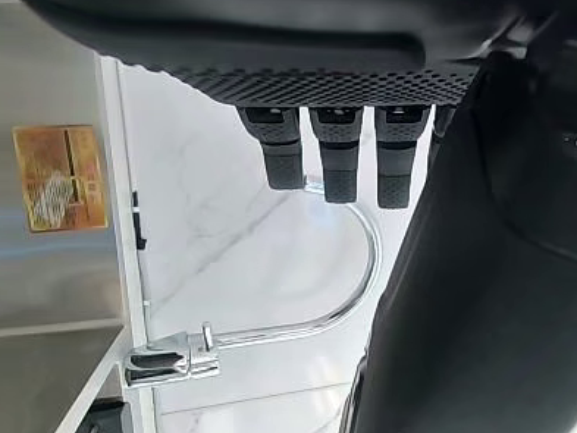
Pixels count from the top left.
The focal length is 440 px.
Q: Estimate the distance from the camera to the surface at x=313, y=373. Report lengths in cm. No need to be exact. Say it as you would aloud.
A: sixty-nine centimetres
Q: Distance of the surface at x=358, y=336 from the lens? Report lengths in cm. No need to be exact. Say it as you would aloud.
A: sixty-eight centimetres
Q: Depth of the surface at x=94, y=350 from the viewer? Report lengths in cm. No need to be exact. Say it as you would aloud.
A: forty-seven centimetres
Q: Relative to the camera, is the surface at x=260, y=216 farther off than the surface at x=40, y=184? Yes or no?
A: yes
